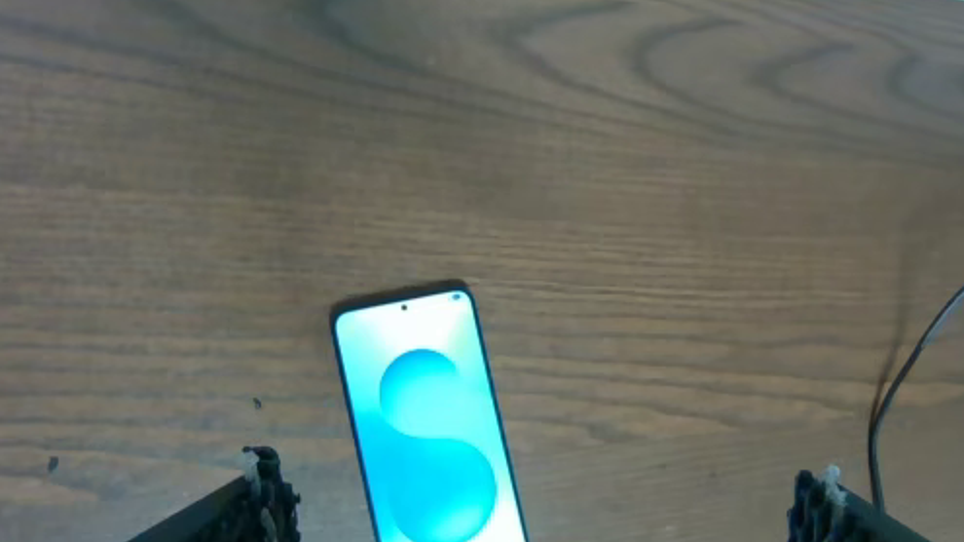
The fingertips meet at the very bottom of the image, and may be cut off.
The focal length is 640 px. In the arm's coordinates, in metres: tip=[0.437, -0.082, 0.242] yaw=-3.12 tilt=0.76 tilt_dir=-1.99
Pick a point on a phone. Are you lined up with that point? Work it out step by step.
Phone: at (409, 348)
Spot straight below the gripper: (360, 451)
Gap right in the picture ~ 0.020 m
Gap up in the picture ~ 0.053 m
Picture right, in the arm's axes = (cos(yaw), sin(yaw)) = (cos(-3.12), sin(-3.12)) = (-1.000, -0.022)
Picture up, in the arm's axes = (-sin(yaw), cos(yaw)) = (0.022, -1.000)
Move = gap right * picture right + gap up * picture up = 0.020 * (-1.000, -0.022) + 0.053 * (0.022, -1.000) = (-0.019, -0.053) m
Target = tip + move = (0.437, -0.082) + (-0.019, -0.053) = (0.418, -0.135) m
Length of the move = sqrt((-0.019)**2 + (-0.053)**2) = 0.056 m
Lined up (within 0.02 m)? 0.056 >= 0.02, so no
